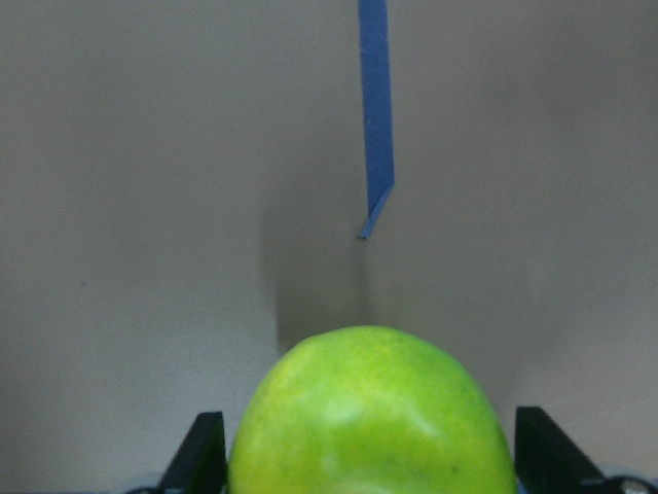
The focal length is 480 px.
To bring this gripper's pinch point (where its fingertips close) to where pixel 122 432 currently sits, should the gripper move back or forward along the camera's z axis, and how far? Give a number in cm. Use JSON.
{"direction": "forward", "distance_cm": 2.5}

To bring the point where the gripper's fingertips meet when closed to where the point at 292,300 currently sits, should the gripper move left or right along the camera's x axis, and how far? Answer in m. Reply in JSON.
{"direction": "left", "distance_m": 0.026}

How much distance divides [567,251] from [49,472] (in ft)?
0.70

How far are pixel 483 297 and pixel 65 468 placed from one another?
0.17 metres

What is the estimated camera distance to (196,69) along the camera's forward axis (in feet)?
0.56

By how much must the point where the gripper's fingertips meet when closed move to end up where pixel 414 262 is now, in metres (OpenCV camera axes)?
(0.018, -0.053, 0.010)

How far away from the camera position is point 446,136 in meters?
0.17

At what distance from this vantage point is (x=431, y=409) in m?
0.14

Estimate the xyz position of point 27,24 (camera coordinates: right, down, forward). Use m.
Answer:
(-0.111, -0.082, 0.173)

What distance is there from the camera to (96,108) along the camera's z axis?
174mm

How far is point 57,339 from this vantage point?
18.4 centimetres

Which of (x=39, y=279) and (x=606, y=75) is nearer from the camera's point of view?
(x=606, y=75)

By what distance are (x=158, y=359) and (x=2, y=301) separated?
0.216ft

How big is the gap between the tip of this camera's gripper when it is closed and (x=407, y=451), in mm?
30

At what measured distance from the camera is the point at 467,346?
172mm

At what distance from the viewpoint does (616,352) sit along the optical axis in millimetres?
168

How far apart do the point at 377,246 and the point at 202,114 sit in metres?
0.08

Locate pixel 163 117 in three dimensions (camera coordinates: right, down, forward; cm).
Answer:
(-6.0, -4.7, 17.2)

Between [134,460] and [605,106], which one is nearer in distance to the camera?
[605,106]

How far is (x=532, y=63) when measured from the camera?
0.16 meters

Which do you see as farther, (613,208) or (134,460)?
(134,460)

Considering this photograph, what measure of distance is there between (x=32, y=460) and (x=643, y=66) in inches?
10.57

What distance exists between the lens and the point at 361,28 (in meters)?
0.16

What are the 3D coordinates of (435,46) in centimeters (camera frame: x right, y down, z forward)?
(3.6, -6.9, 16.3)

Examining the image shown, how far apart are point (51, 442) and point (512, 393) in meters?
0.18
